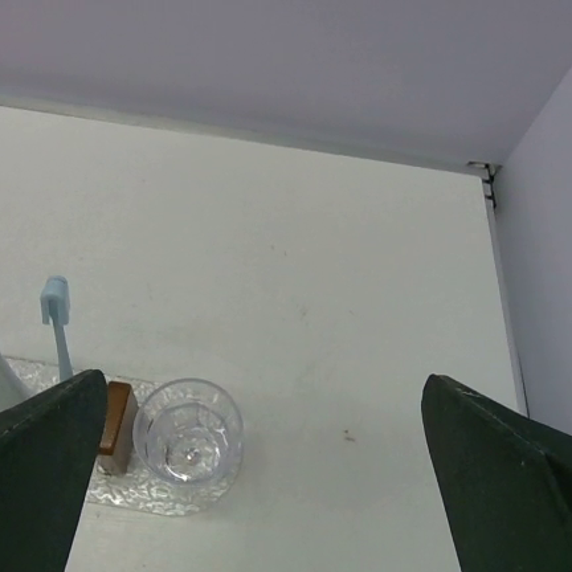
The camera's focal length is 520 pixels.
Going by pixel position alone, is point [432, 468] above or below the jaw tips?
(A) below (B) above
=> A
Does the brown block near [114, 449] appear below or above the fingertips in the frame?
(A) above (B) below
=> B
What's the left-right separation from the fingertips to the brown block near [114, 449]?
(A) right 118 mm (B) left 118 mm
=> B
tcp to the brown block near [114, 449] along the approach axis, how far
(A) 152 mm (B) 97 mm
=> B
